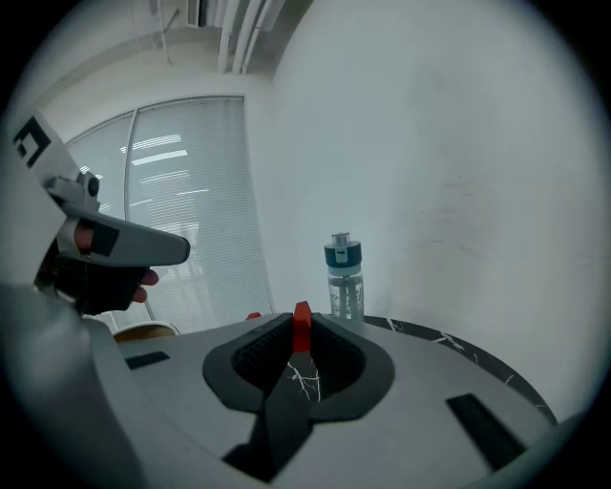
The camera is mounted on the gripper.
Relative to the camera, the point at (341, 283) is deeper than the red block located at (302, 329) by 154 mm.
Of the point at (193, 199) and the point at (251, 165), the one farther from the camera is the point at (251, 165).
Comparing the point at (290, 369) and the point at (290, 163), the smaller distance from the camera belongs to the point at (290, 369).
The Euclidean distance from the point at (290, 163) to the red block located at (302, 329) measures 1026 mm.
In this image, the depth of the point at (216, 160) is roughly 973 mm.
The depth of the point at (257, 278) is 1176 mm.
The point at (341, 283) and the point at (193, 199) are 1219 mm apart.
